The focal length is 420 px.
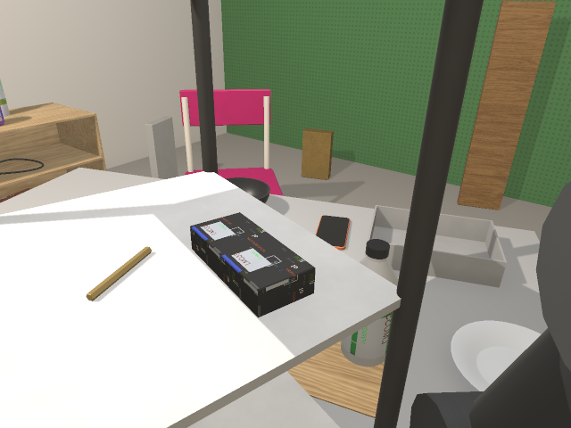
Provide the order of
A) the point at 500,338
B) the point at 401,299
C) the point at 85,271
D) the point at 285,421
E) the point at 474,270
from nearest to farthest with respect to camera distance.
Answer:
the point at 401,299
the point at 85,271
the point at 285,421
the point at 500,338
the point at 474,270

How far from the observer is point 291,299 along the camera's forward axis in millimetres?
329

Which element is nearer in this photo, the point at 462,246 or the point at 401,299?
the point at 401,299

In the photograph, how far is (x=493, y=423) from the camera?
280 mm

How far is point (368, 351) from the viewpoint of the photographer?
0.573 metres

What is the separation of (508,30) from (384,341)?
244.5 cm

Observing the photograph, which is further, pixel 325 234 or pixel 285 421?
pixel 325 234

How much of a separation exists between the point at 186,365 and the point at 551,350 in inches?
8.55

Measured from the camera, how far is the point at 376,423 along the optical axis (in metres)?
0.413

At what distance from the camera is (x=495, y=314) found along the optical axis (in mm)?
696

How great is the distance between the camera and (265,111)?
198.4cm

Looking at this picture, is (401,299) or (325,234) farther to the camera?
(325,234)

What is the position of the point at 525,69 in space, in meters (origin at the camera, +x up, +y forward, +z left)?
(0.843, 2.416, -1.398)

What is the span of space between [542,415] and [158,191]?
0.448 meters

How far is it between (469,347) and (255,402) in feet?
1.065

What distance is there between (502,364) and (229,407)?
0.387 metres

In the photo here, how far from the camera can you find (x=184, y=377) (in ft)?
0.864

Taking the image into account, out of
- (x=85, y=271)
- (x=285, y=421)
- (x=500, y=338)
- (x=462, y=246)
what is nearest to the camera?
(x=85, y=271)

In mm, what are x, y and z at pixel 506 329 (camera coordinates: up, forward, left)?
(-178, 639, -339)

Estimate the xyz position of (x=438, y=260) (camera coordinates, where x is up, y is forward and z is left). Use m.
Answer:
(-0.087, 0.775, -0.285)

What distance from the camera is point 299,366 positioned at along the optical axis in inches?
23.01

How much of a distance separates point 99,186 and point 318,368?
85.4 centimetres

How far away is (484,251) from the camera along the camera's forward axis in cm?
87.4
